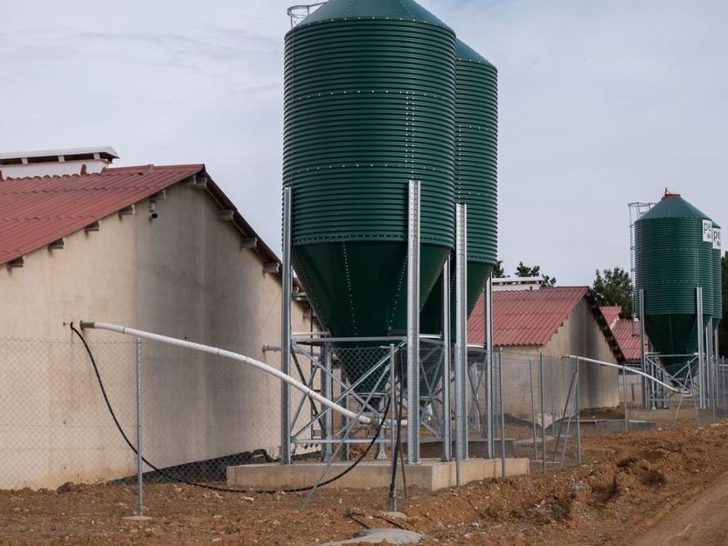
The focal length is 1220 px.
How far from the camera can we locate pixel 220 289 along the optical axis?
24890mm

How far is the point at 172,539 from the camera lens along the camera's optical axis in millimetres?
12937

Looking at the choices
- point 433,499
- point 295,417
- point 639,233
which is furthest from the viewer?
point 639,233

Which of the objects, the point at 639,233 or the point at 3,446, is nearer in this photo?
the point at 3,446

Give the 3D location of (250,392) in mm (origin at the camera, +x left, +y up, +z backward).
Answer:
(2366, -2493, -25440)

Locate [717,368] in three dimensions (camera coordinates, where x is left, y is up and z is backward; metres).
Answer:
(-11.58, -3.12, -40.26)

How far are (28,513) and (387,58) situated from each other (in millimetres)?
9191

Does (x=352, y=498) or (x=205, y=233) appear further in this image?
(x=205, y=233)

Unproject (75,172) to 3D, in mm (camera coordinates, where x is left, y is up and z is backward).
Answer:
(6201, 2161, -26194)

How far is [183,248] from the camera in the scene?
23.3 meters

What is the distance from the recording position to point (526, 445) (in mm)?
30563

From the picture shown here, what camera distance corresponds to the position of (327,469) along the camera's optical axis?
17402 mm

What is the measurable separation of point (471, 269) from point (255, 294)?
17.7 feet

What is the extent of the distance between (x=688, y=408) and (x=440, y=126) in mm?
26252

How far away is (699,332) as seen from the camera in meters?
43.9

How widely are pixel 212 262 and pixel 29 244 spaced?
6.25 m

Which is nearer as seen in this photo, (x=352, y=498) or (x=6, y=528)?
(x=6, y=528)

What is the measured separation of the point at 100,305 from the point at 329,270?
12.7ft

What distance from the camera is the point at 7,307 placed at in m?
18.1

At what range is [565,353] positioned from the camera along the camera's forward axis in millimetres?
45365

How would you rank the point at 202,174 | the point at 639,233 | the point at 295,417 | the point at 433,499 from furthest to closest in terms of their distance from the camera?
1. the point at 639,233
2. the point at 202,174
3. the point at 295,417
4. the point at 433,499

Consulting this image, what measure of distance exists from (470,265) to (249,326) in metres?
5.38

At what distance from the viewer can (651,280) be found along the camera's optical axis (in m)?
45.2
